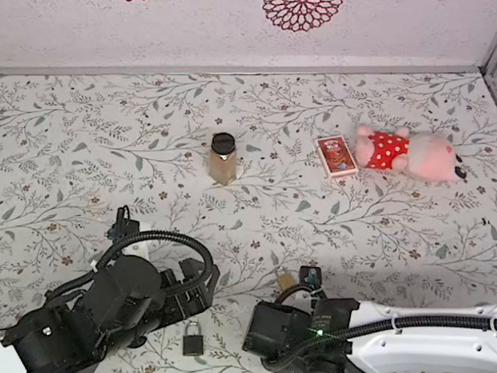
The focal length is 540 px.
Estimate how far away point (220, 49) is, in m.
1.245
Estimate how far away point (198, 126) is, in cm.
113.7
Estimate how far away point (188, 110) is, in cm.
117.3
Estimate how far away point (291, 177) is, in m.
1.056
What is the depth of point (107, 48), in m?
1.238
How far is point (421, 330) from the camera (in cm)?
52.1
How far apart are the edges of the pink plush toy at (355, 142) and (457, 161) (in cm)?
18.7
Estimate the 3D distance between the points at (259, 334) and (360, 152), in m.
0.488
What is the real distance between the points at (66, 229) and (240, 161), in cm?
35.1
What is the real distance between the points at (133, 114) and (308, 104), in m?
0.377
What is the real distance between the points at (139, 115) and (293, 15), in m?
0.397
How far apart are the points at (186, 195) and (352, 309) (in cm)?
48.9
